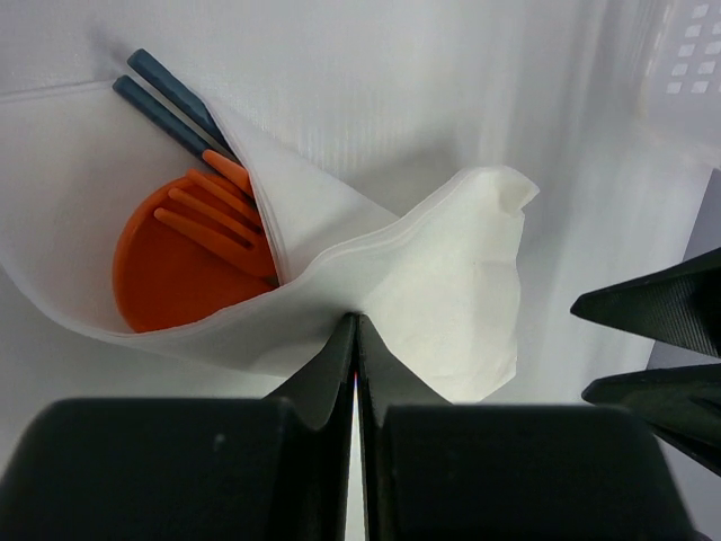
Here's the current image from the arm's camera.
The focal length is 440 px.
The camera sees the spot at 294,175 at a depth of 12.5 cm.
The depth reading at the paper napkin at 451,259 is 16.7 cm.
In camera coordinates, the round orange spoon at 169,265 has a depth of 11.0 cm.
